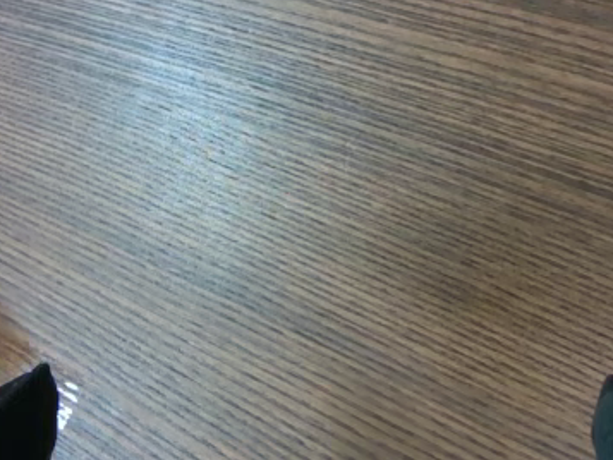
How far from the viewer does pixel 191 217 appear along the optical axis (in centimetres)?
16.6

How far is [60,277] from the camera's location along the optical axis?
180mm

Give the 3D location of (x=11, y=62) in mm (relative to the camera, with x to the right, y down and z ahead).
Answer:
(-104, -59, 195)

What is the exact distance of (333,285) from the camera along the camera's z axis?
150 millimetres

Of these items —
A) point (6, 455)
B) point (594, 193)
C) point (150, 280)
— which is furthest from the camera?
point (150, 280)

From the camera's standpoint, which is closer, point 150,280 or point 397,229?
point 397,229

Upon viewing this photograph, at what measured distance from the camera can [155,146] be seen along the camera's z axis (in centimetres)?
17.2

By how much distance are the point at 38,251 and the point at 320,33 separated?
4.49 inches

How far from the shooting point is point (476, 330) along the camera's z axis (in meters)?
0.137

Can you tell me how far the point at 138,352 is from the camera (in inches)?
6.64

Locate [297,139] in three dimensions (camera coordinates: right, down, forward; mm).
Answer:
(-2, -26, 157)

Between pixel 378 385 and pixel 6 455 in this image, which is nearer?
pixel 6 455

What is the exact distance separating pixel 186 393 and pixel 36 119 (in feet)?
0.344

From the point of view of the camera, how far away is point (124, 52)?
179mm

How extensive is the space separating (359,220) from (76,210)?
0.093 m

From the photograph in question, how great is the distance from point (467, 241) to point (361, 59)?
0.190 feet

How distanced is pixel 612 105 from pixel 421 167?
48 mm

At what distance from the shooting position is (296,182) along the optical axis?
15.6 cm

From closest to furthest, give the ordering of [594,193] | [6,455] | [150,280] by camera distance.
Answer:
[6,455]
[594,193]
[150,280]

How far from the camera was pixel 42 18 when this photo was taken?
0.193 meters

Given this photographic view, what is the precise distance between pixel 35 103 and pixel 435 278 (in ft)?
0.476

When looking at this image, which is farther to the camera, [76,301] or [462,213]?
[76,301]

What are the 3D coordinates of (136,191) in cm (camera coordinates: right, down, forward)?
(-5.2, -1.2, 17.3)
